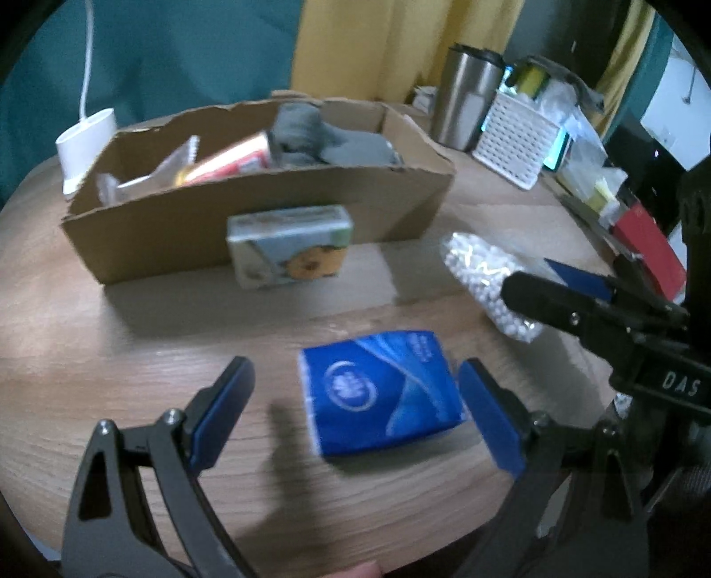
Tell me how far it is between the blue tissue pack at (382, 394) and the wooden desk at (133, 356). 14.1 centimetres
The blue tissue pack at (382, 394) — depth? 11.4 centimetres
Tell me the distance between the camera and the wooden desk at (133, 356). 11.6 centimetres
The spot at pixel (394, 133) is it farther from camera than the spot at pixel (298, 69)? no
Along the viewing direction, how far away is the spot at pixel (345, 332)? 15.3 centimetres
